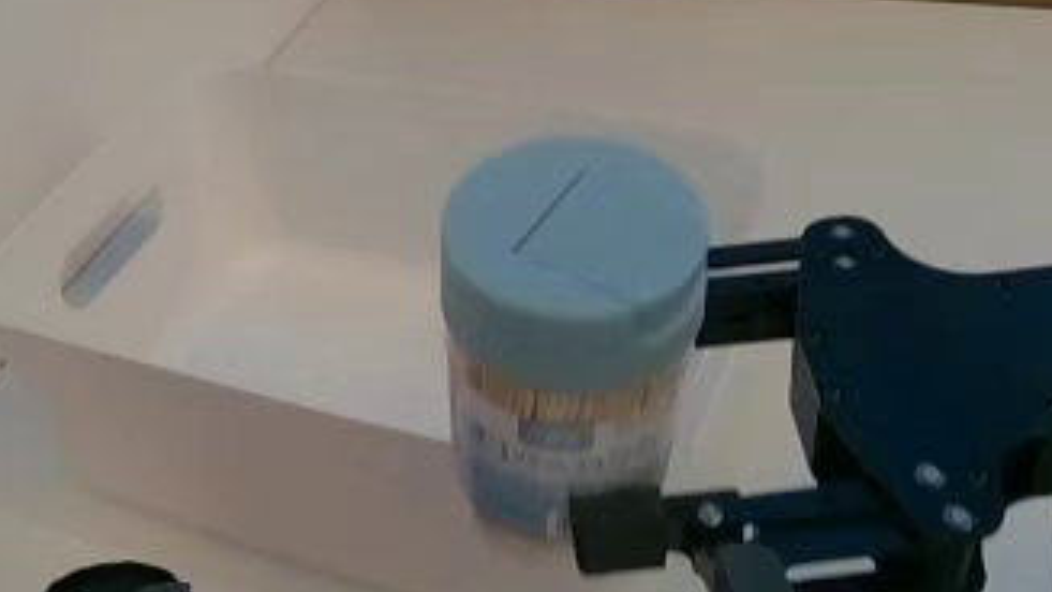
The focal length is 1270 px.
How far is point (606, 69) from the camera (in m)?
0.808
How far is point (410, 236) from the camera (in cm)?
63.7
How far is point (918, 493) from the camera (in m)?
0.236
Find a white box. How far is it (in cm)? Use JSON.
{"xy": [217, 304], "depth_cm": 66.1}
